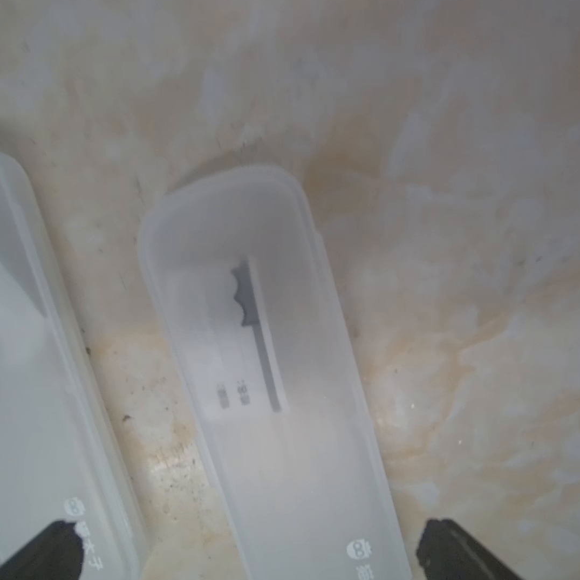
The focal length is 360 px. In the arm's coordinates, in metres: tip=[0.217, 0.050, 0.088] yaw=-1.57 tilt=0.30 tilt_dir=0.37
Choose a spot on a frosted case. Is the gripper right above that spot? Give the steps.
Frosted case: pixel (234, 266)
Going straight down, the gripper lands at: (273, 398)
Offset right in the image: about -0.018 m
Offset up in the image: about 0.058 m
Image right, in the arm's axes = (cos(yaw), sin(yaw)) = (cos(-1.57), sin(-1.57)) = (0.001, -1.000)
Image up, in the arm's axes = (-sin(yaw), cos(yaw)) = (1.000, 0.001)
Move = offset right * image right + offset up * image up = -0.018 * (0.001, -1.000) + 0.058 * (1.000, 0.001) = (0.058, 0.018) m
Goal = tip + move = (0.217, 0.050) + (0.058, 0.018) = (0.275, 0.068) m
Length of the move = sqrt(0.058^2 + 0.018^2) = 0.061 m
Lined up (within 0.02 m)? 0.061 >= 0.02, so no
